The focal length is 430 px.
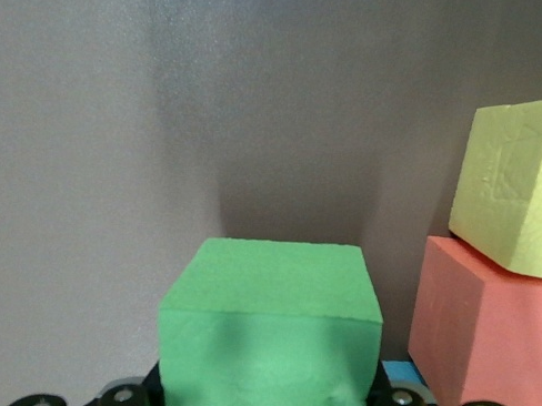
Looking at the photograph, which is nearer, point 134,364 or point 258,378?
point 258,378

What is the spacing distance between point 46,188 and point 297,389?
0.144 m

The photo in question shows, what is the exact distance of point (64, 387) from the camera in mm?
214

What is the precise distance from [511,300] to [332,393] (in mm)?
76

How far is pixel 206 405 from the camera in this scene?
0.119 metres

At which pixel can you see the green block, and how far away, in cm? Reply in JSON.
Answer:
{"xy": [263, 363], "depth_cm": 11.5}

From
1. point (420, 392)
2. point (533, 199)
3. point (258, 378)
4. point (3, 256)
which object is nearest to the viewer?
point (258, 378)

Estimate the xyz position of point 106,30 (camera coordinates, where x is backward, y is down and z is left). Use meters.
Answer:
(-0.183, -0.071, 0.068)

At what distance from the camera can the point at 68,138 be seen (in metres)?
0.191

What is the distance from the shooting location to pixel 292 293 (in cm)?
12.3

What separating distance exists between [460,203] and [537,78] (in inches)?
2.64

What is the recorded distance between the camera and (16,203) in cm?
19.6

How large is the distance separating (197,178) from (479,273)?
123 mm

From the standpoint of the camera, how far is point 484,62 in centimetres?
18.6

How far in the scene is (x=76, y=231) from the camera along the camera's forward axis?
19.9 centimetres

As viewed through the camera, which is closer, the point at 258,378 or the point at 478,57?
the point at 258,378

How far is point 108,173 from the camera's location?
19.4cm

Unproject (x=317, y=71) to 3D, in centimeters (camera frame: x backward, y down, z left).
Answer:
(-18.6, -5.7, -2.0)
